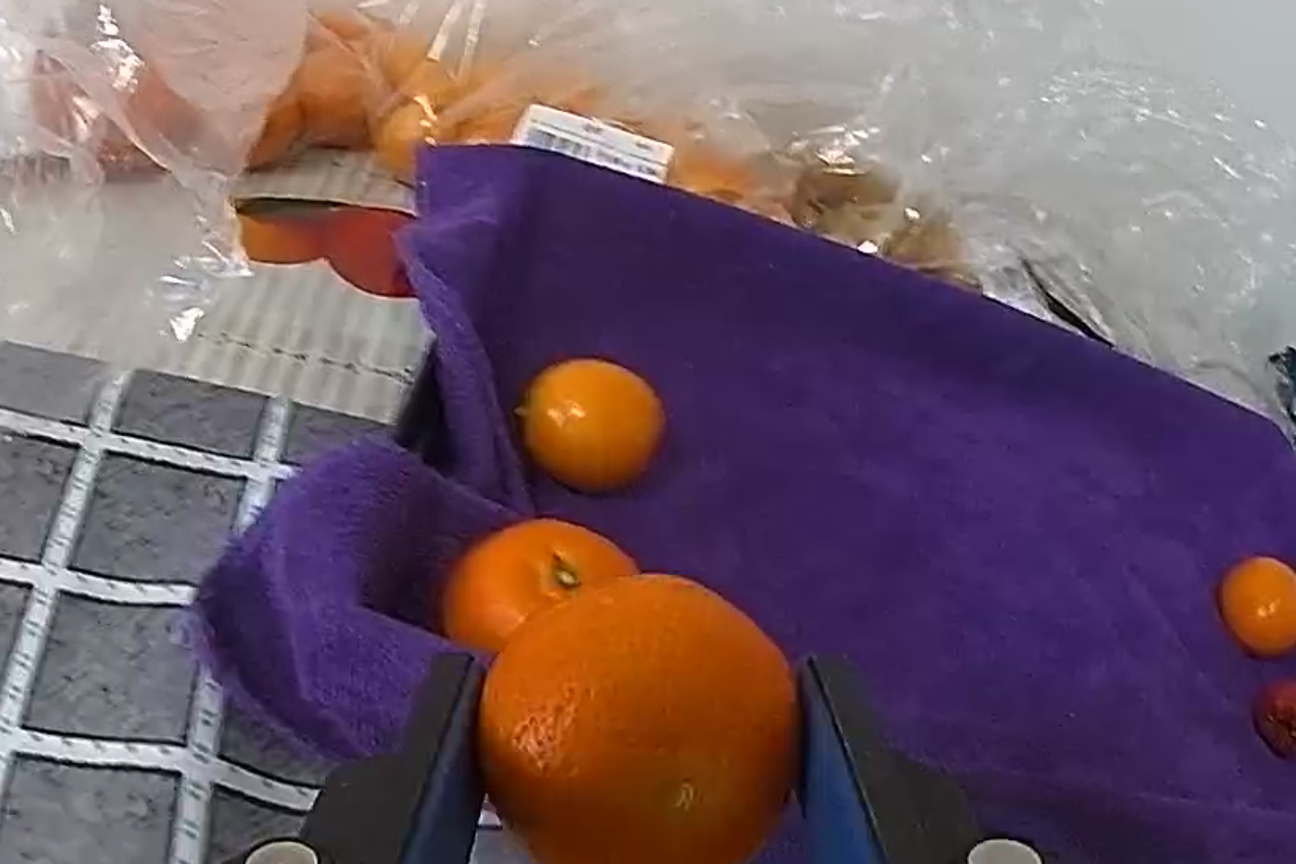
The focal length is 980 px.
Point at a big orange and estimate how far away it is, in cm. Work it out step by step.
Pixel: (640, 708)
Opposite edges: (479, 738), (797, 738)
Span in the image = 797 - 479 = 318 px
Actual span: about 3.5 cm
Depth = focal length * actual span / span in the image = 980 * 3.5 / 318 = 10.8 cm
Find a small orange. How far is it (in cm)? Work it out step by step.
Pixel: (588, 416)
Opposite edges: (526, 392), (653, 455)
Span in the image = sqrt((653 - 526)^2 + (455 - 392)^2) = 142 px
Actual span: about 3.5 cm
Depth = focal length * actual span / span in the image = 980 * 3.5 / 142 = 24.2 cm
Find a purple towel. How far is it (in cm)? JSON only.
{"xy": [931, 487], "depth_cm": 29.2}
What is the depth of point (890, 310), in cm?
32.9
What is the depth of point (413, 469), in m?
0.193
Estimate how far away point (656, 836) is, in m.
0.099
